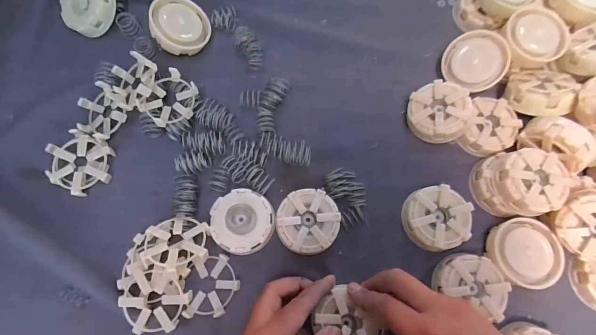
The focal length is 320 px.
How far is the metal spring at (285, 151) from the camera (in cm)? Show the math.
Edges: (259, 143), (310, 154)
Real size: about 5.8 cm
Size in the image = sqrt((310 - 259)^2 + (154 - 143)^2) = 52 px
Depth = focal length * real size / size in the image = 320 * 5.8 / 52 = 35.7 cm
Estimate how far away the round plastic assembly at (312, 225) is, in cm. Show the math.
Edges: (308, 188), (308, 255)
Real size: about 7.0 cm
Size in the image = 255 - 188 = 67 px
Depth = focal length * real size / size in the image = 320 * 7.0 / 67 = 33.4 cm
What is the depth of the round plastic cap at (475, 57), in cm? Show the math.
Edges: (440, 61), (510, 61)
Real size: about 7.9 cm
Size in the image = 510 - 440 = 70 px
Depth = focal length * real size / size in the image = 320 * 7.9 / 70 = 36.1 cm
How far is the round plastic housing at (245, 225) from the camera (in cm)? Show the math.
Edges: (242, 188), (242, 255)
Real size: about 7.0 cm
Size in the image = 255 - 188 = 67 px
Depth = focal length * real size / size in the image = 320 * 7.0 / 67 = 33.4 cm
